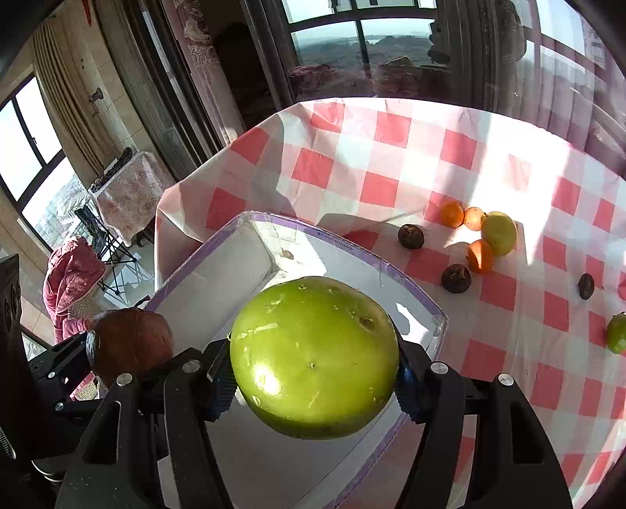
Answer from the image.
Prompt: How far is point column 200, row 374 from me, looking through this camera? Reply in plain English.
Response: Point column 200, row 374 is at a depth of 7.1 centimetres.

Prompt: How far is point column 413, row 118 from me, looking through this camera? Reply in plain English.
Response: Point column 413, row 118 is at a depth of 32.2 centimetres.

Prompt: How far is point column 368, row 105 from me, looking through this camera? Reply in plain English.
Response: Point column 368, row 105 is at a depth of 34.3 centimetres.

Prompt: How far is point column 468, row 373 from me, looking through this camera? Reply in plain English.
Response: Point column 468, row 373 is at a depth of 21.9 centimetres.

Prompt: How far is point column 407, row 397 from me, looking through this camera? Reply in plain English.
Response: Point column 407, row 397 is at a depth of 7.4 centimetres.

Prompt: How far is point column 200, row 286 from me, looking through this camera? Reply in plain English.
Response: Point column 200, row 286 is at a depth of 28.6 centimetres.

